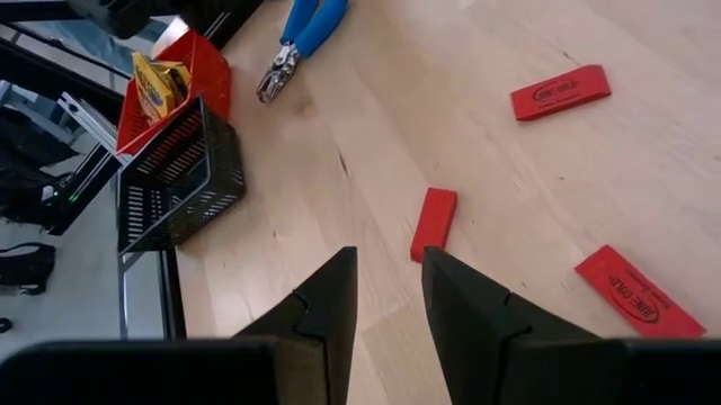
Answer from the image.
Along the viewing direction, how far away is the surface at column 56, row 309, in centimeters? 227.3 centimeters.
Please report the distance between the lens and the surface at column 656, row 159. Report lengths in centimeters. 18.4 centimeters.
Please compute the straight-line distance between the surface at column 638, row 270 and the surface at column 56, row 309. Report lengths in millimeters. 2983 millimeters.
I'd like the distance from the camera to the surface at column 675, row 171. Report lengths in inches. 7.0 inches.
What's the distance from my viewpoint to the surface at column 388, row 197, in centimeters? 27.0 centimeters.
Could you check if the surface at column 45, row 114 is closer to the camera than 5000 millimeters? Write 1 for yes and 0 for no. 1
